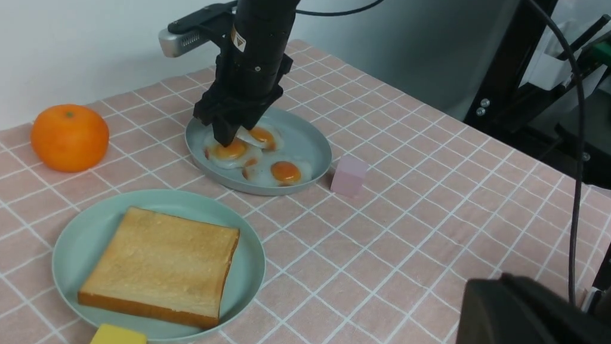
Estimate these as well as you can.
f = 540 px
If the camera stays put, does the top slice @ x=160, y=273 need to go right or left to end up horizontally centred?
Right

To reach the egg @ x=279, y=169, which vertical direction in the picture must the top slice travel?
Up

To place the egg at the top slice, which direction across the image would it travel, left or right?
Left

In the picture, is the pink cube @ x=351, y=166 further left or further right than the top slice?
Right

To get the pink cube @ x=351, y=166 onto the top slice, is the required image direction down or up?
Down

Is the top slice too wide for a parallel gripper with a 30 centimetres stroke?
No

